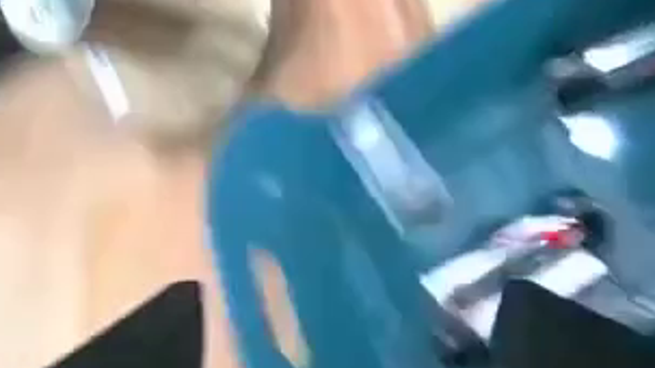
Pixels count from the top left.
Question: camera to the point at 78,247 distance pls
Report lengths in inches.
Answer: 11.9 in

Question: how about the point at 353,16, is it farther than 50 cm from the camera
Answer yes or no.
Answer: No

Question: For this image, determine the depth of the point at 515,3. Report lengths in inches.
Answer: 7.2 in

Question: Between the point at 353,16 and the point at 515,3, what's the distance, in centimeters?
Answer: 8.5 cm

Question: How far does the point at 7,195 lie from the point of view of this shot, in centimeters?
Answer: 34.4 cm

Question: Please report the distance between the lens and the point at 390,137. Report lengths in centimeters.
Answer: 20.2 cm

